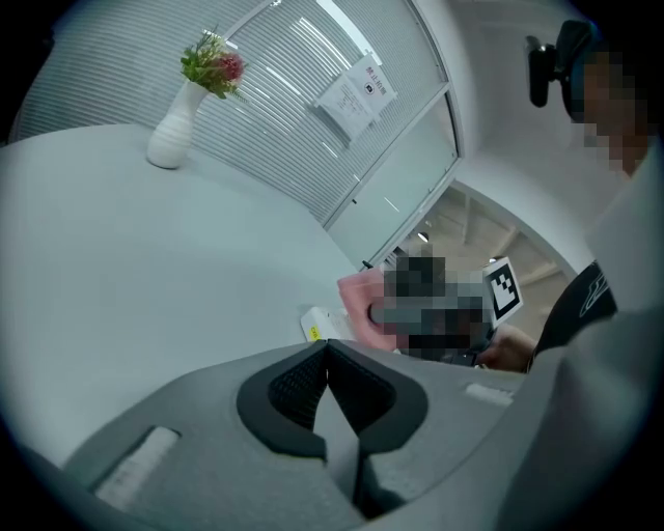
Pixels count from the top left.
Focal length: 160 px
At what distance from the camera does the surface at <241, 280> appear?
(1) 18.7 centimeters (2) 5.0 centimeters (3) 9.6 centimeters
1
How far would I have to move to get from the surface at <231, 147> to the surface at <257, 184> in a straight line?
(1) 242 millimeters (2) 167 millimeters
1
